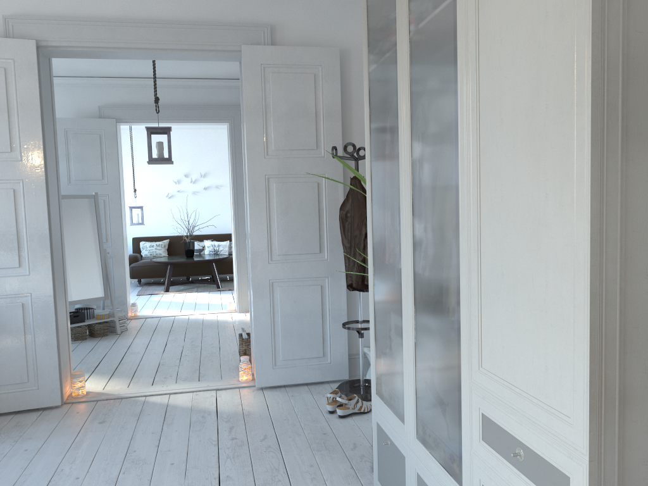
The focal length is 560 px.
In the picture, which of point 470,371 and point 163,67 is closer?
point 470,371

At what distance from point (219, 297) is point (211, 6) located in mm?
5127

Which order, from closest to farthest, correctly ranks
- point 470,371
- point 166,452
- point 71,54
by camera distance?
point 470,371 < point 166,452 < point 71,54

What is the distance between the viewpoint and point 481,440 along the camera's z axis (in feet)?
4.72

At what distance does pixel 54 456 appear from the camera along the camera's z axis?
293 cm

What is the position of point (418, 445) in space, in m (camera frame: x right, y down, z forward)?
(0.32, 0.65, 1.89)

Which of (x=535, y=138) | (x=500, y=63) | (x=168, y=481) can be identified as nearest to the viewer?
(x=535, y=138)

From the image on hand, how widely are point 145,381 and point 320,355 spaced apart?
1.36 meters

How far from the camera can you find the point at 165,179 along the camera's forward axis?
10.5 meters

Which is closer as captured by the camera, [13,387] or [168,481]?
[168,481]

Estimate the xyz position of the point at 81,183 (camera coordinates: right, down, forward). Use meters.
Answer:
(-2.74, -0.79, 6.36)

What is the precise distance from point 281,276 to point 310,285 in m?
0.22

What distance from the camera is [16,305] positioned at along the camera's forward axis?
3.54 meters

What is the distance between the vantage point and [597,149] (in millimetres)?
976

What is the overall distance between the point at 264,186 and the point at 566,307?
2.93m

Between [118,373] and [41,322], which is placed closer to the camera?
[41,322]

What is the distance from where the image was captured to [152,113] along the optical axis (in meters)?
6.54

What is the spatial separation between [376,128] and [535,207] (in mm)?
3784

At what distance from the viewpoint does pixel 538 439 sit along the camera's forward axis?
1177 millimetres

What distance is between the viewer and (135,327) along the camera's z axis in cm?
622

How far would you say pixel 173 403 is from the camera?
12.1ft

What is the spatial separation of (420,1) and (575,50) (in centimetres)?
343

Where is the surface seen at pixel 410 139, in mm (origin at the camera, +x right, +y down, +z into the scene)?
(283, -373, 1841)
